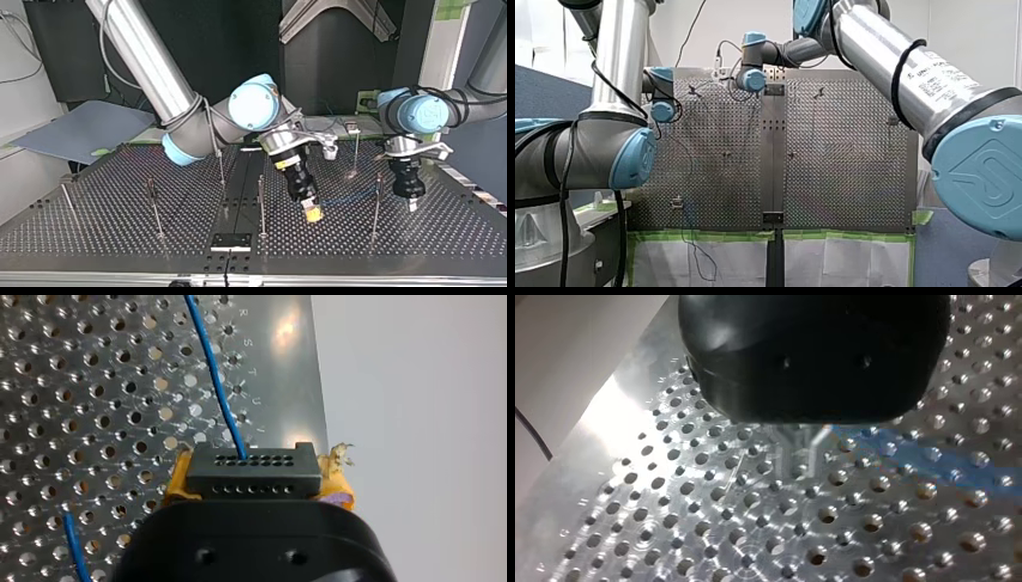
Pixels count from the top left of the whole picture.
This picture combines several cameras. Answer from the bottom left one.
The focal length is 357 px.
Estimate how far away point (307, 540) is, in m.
0.075
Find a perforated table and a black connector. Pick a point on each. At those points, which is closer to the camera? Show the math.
Perforated table: at (90, 385), depth ≈ 23.2 cm
Black connector: at (251, 466), depth ≈ 11.3 cm
Comparison: 11.3 < 23.2
Answer: black connector
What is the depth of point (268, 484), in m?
0.110
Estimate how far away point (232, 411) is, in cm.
25.1
